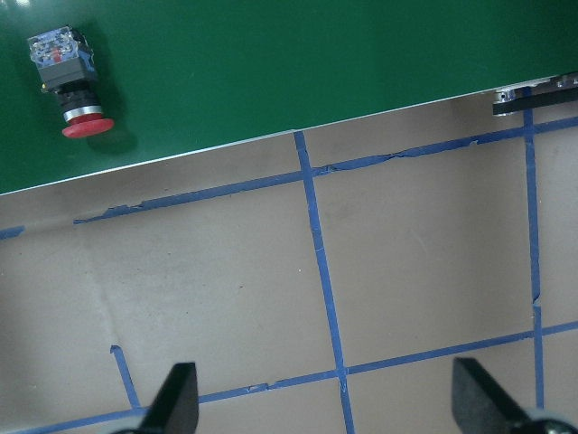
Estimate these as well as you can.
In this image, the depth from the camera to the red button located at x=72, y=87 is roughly 0.33 m.
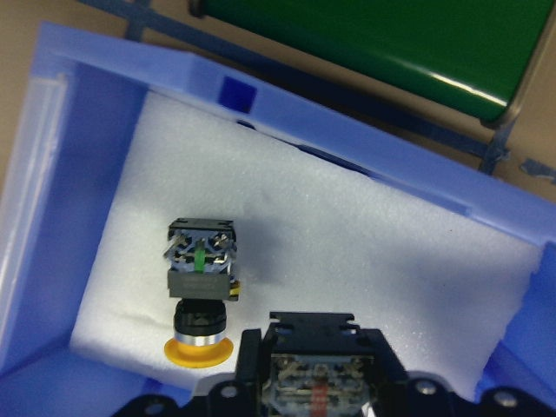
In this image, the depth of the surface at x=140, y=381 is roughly 0.25 m.
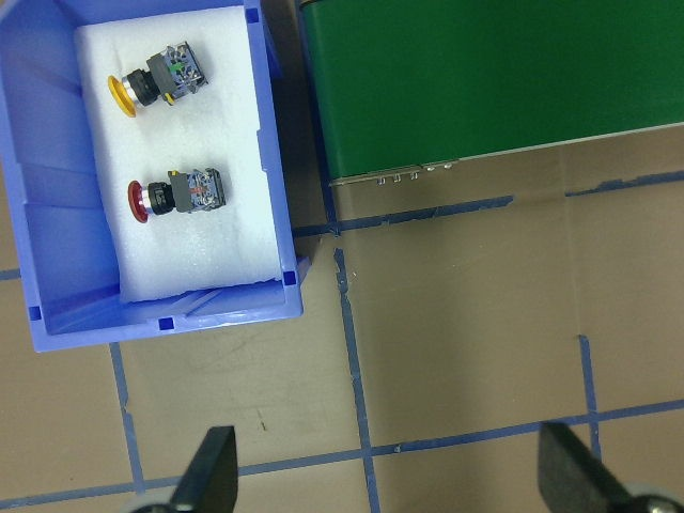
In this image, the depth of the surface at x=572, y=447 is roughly 0.13 m.
